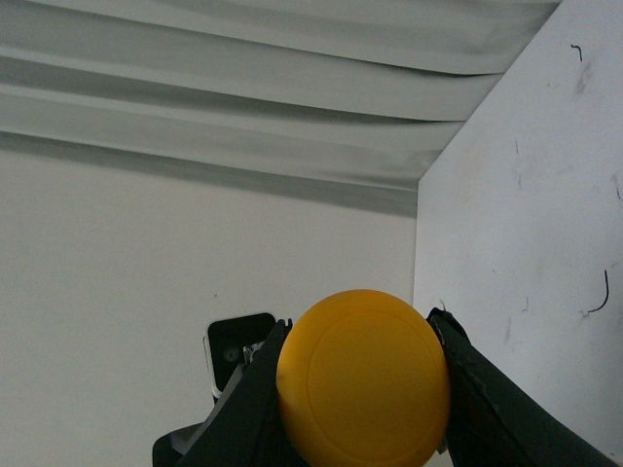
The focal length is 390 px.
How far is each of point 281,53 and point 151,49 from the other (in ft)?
0.610

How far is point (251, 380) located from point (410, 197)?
88.7 cm

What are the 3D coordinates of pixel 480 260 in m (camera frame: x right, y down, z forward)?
(0.251, 0.033, 0.579)

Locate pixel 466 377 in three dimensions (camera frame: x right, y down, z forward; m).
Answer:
(0.032, 0.029, 0.079)

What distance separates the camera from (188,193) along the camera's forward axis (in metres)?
0.874

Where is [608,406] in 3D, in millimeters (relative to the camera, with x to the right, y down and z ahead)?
(249, 142, 324)

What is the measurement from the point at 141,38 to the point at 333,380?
1.961ft

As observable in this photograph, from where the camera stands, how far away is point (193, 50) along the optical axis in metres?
0.543

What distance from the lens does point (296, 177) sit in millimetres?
906

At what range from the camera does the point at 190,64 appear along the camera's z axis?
0.569m

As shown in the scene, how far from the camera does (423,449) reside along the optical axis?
2.80 inches

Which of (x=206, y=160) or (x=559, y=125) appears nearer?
(x=559, y=125)

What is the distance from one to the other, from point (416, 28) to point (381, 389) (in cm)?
52.7

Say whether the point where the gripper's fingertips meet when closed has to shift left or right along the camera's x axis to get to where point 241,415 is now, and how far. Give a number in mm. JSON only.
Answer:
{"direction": "left", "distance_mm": 21}

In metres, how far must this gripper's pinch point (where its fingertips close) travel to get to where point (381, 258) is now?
0.797

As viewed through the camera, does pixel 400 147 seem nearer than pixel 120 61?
No

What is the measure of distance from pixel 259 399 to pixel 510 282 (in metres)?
0.494

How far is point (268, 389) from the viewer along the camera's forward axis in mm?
75

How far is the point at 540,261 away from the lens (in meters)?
0.437

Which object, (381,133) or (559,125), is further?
(381,133)

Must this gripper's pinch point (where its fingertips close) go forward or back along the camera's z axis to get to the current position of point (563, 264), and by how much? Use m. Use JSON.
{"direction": "forward", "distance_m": 0.300}

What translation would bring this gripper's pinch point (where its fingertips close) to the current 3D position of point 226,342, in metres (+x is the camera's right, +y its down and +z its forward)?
(-0.063, 0.045, 0.148)

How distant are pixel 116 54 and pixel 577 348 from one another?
2.249 ft

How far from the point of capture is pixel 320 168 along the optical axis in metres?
0.871

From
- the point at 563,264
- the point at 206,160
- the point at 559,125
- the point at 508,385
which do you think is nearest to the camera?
the point at 508,385

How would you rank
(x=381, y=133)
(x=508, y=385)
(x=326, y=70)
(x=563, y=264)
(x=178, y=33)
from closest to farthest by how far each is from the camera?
(x=508, y=385) < (x=563, y=264) < (x=178, y=33) < (x=326, y=70) < (x=381, y=133)

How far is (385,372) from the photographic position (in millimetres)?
74
